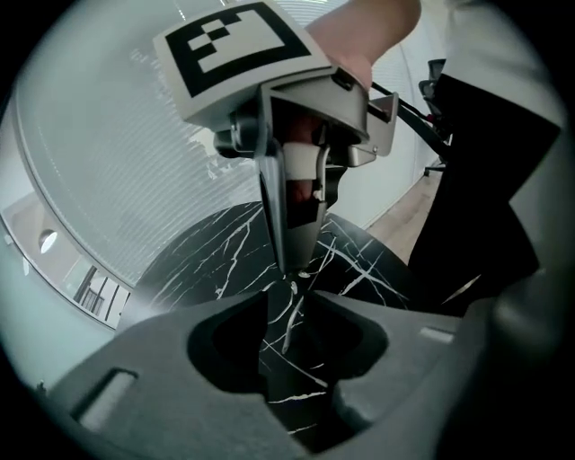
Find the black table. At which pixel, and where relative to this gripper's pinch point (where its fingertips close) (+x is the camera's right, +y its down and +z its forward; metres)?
[207, 252], offset (-0.191, 0.008, 0.176)

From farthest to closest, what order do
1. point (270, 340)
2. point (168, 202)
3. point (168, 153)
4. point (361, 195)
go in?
point (361, 195)
point (168, 202)
point (168, 153)
point (270, 340)

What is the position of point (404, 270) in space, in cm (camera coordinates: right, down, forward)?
(13.0, 4.9, 11.8)

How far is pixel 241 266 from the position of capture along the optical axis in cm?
21.8

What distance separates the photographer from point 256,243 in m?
0.242

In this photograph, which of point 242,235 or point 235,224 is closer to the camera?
point 242,235

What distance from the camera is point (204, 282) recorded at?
0.729ft

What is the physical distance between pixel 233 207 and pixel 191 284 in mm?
256

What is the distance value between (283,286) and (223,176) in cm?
47.9

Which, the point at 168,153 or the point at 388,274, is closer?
the point at 388,274

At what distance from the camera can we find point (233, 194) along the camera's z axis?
529 mm

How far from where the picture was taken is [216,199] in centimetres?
50.9

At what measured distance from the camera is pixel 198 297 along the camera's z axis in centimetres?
20.1

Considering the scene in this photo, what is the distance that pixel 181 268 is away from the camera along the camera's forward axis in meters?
0.286

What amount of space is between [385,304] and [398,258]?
0.184 ft

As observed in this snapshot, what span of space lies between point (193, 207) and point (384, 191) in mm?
1334

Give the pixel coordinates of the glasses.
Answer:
(290, 290)

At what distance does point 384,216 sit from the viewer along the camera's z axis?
44.70 inches

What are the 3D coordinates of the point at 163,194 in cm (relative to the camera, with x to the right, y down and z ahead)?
(-47.0, -12.2, 40.1)
